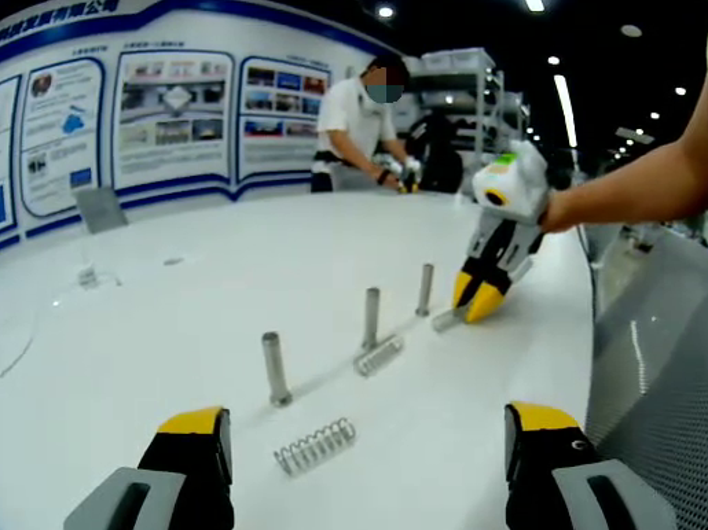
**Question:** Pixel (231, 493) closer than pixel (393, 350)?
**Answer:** yes

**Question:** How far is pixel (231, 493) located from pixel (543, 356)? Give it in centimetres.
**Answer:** 29.3

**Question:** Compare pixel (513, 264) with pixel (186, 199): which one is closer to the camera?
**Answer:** pixel (513, 264)

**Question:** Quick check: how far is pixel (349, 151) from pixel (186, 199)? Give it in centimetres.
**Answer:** 137.2

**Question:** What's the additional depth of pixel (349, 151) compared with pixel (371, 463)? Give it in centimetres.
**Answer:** 114.7

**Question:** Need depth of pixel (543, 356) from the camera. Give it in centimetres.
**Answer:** 23.9

